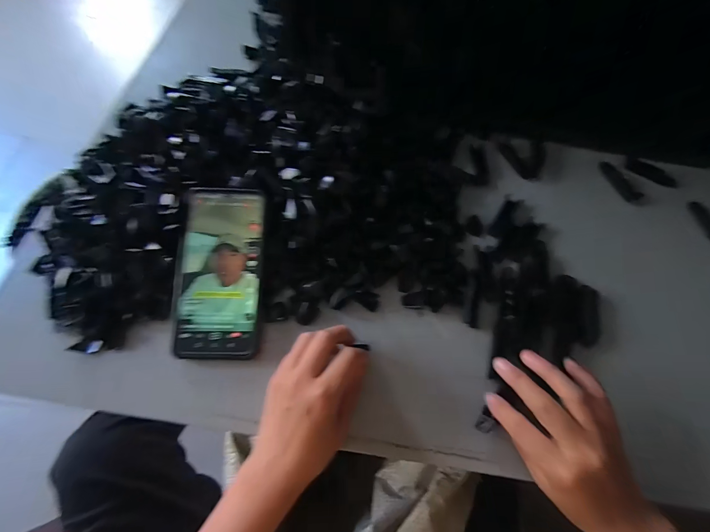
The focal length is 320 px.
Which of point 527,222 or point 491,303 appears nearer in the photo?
point 491,303

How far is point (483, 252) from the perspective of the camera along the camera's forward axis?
361mm

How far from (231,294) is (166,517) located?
326mm

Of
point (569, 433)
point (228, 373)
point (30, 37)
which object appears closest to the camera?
point (569, 433)

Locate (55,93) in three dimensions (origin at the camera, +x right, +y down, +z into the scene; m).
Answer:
(-1.613, -0.933, 1.704)

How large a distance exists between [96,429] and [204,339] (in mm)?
238

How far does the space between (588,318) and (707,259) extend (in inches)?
10.04

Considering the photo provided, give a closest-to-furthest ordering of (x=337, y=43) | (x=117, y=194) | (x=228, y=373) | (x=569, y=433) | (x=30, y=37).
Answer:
(x=569, y=433), (x=228, y=373), (x=117, y=194), (x=337, y=43), (x=30, y=37)

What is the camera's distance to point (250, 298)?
30.6 cm

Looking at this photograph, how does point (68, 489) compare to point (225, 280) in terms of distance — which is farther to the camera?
point (68, 489)

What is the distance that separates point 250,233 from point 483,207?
0.273 metres

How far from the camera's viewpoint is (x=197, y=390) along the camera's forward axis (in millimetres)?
295

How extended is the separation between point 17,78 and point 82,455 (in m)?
2.203

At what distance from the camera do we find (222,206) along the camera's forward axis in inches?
12.79

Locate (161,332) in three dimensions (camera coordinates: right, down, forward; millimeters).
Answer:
(-186, 64, 305)

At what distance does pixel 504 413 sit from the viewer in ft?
0.888

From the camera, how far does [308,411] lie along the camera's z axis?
24.1 cm

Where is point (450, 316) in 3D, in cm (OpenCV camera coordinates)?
(10.0, 5.3, 33.1)

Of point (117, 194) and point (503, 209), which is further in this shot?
point (503, 209)

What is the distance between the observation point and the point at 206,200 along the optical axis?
0.324 m

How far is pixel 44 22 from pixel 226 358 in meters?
2.540

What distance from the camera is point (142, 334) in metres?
0.307

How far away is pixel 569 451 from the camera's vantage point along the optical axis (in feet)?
0.767
